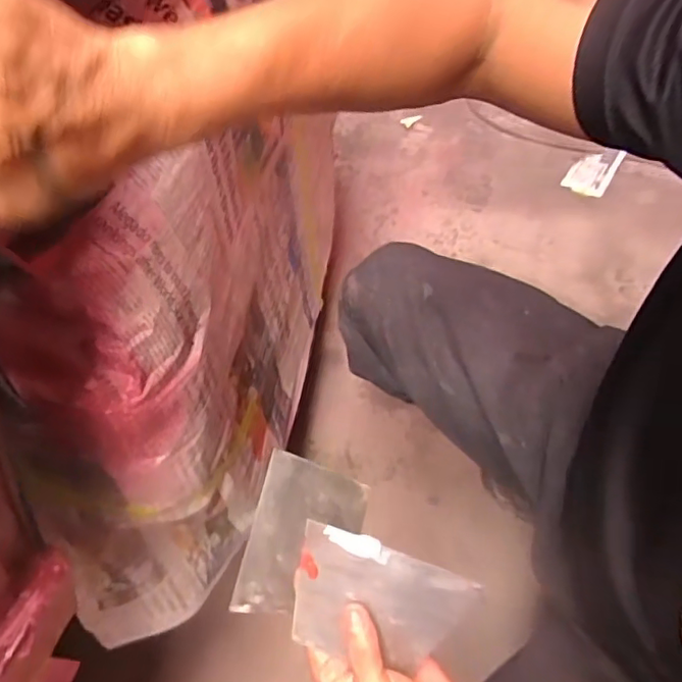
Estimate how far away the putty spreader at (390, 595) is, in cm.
42.2
